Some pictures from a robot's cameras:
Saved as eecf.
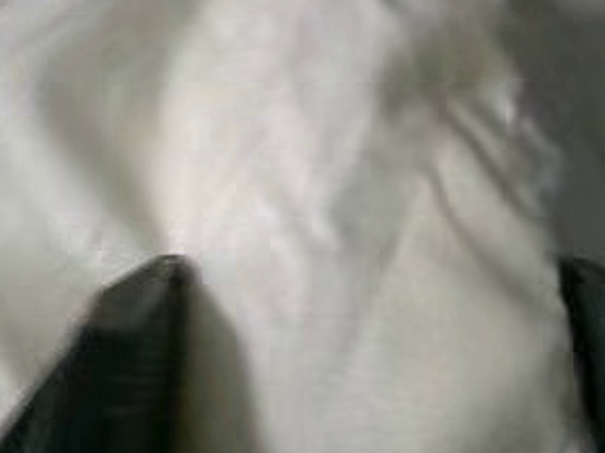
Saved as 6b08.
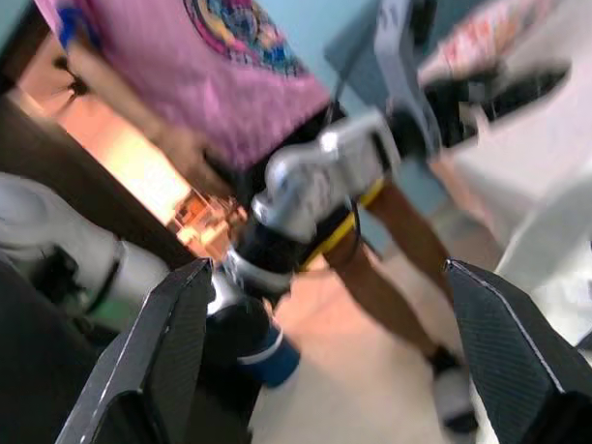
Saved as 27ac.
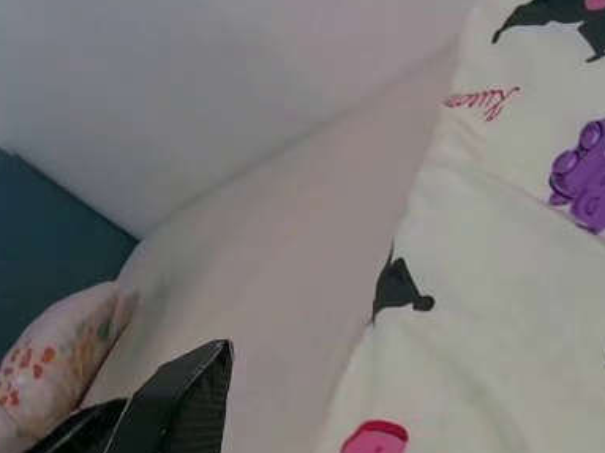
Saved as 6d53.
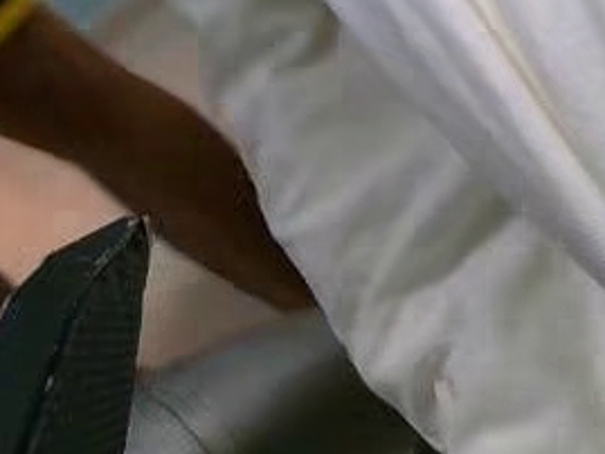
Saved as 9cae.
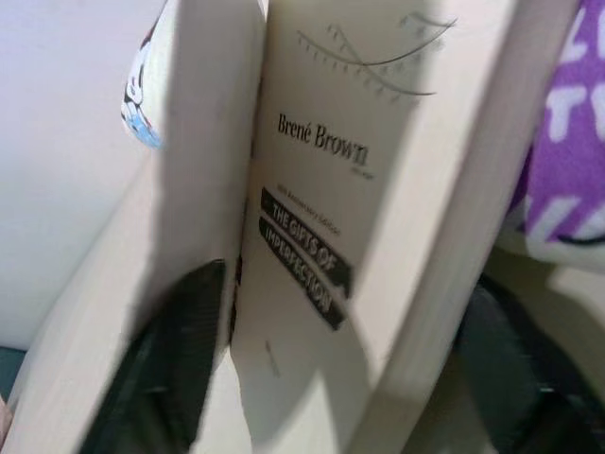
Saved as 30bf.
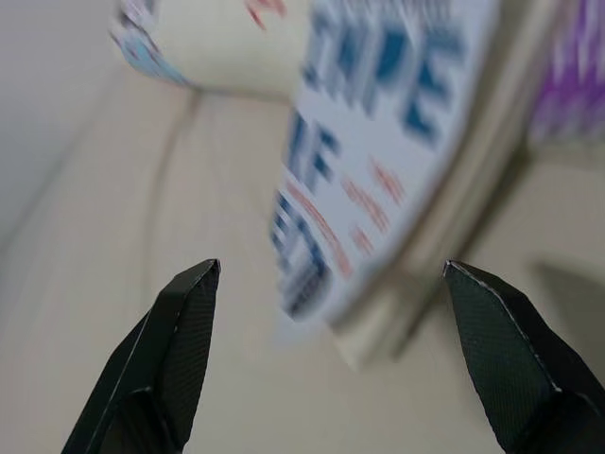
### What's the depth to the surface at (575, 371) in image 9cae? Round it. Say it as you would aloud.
Three inches

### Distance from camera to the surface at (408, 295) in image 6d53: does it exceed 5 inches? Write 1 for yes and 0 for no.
1

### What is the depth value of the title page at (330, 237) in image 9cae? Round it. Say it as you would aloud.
Four inches

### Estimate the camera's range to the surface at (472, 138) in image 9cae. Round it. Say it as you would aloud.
Three inches

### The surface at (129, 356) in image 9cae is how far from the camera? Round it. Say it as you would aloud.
Three inches

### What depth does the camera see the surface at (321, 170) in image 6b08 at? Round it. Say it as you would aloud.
Twelve inches

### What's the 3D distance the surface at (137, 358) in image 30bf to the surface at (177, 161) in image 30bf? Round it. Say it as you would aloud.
Sixteen inches

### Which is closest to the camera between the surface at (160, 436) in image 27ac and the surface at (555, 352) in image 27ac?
The surface at (160, 436) in image 27ac

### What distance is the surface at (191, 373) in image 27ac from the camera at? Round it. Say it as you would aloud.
Four inches

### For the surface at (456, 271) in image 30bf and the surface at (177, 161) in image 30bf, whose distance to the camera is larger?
The surface at (177, 161) in image 30bf

